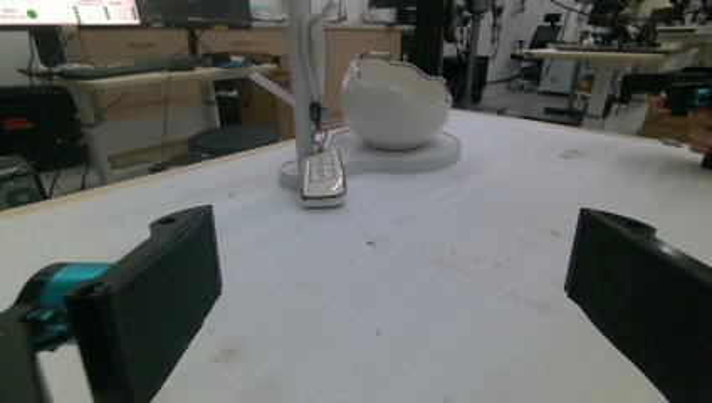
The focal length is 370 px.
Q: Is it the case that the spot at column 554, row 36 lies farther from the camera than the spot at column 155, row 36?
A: yes
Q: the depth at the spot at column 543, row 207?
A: 330mm
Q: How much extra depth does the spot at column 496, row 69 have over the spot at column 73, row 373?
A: 4634mm
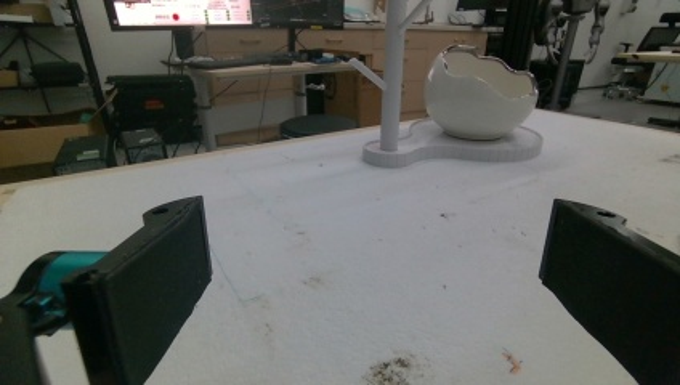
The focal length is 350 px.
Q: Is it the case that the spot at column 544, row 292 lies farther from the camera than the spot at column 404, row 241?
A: no
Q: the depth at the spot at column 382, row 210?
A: 292mm
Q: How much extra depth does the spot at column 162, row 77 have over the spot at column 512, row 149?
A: 2006mm
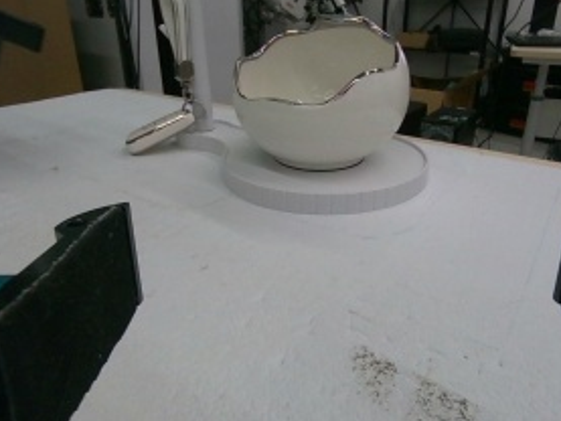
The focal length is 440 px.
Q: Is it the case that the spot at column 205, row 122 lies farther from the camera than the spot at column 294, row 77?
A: yes
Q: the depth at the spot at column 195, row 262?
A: 247mm
